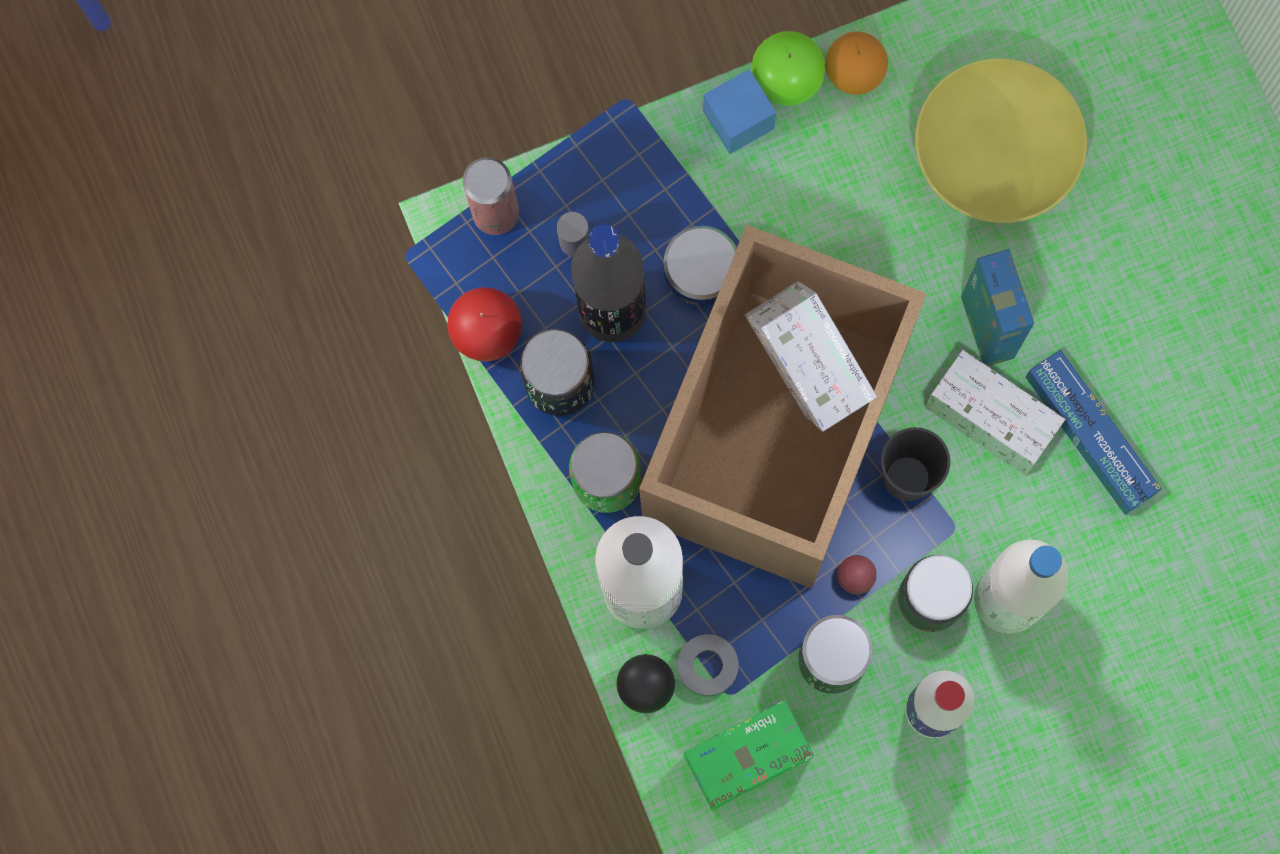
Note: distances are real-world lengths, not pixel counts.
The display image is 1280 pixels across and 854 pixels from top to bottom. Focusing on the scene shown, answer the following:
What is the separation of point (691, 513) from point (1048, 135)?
0.642 meters

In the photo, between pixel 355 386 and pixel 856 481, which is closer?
pixel 856 481

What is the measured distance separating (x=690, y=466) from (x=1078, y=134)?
57.3cm

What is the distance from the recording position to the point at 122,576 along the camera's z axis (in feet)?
12.179

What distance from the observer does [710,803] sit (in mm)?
2676

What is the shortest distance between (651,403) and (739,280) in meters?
0.241

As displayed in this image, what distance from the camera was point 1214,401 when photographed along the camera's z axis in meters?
2.824

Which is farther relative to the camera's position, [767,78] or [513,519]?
[513,519]

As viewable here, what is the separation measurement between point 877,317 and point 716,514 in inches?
12.35

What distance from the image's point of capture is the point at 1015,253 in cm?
286.1

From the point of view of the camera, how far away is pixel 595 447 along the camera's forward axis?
2.728 m

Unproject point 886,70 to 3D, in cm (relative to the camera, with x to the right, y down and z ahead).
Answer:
(27.8, -40.2, 286.5)

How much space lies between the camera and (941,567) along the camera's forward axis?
2691 mm

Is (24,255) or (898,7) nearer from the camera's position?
(898,7)

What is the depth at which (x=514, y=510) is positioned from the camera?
12.205ft

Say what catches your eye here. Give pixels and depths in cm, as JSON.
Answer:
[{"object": "box", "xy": [994, 412], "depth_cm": 275.2}, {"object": "jar", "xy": [605, 472], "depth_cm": 272.3}]

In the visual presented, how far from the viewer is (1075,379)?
2796 mm

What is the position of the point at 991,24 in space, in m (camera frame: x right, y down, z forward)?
(0.403, -0.462, 2.913)
